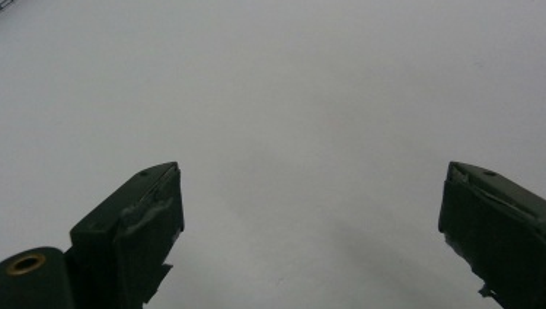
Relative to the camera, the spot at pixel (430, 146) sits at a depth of 16.9 cm.
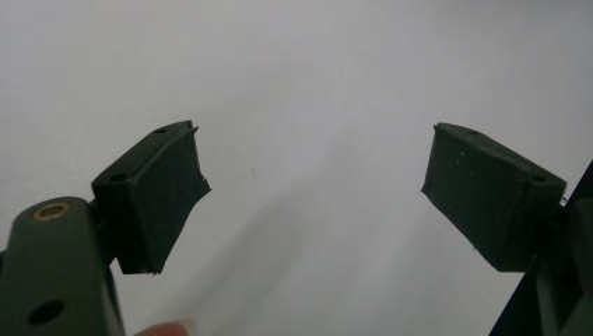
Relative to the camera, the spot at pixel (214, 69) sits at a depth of 18.4 cm.
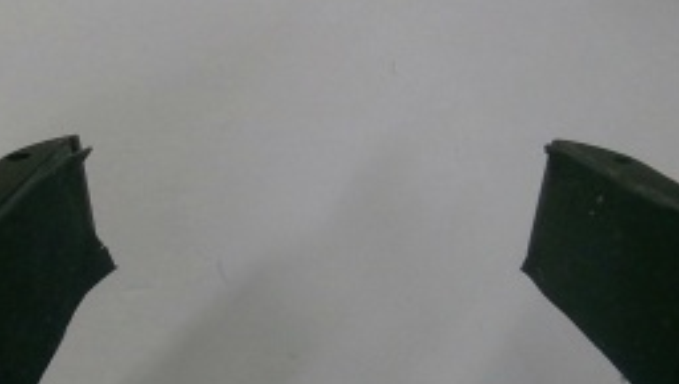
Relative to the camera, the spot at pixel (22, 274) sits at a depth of 7.5 cm.
